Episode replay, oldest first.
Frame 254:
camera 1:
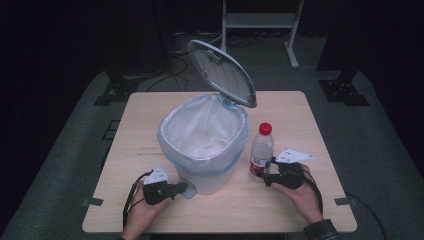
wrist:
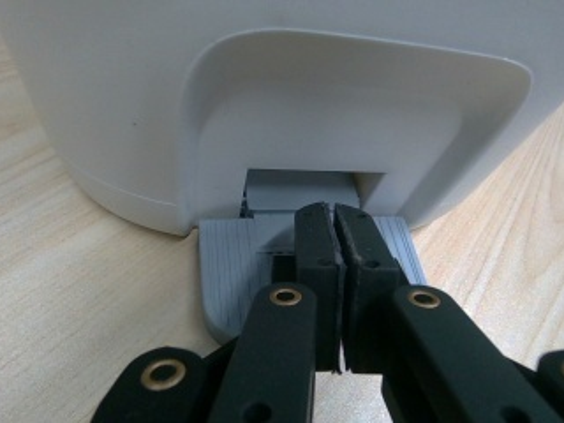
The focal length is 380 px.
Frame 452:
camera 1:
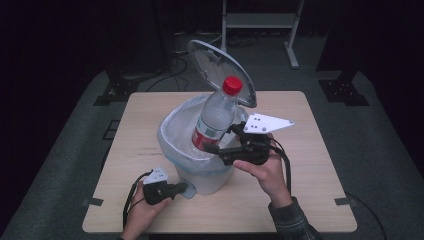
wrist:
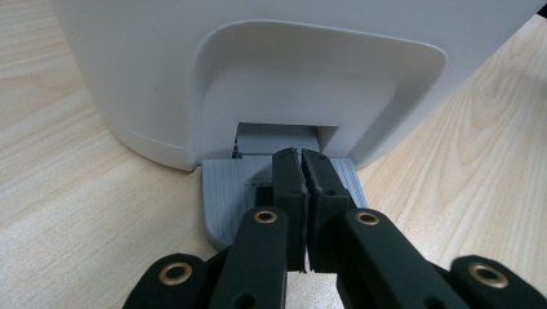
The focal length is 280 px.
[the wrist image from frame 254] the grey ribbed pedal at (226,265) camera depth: 0.09 m
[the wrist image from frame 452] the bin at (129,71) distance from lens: 0.08 m
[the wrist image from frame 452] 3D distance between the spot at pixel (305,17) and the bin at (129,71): 0.05 m
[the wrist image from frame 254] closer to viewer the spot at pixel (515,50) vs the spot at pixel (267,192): The spot at pixel (515,50)
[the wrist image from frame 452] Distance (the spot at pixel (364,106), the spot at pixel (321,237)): 0.05 m
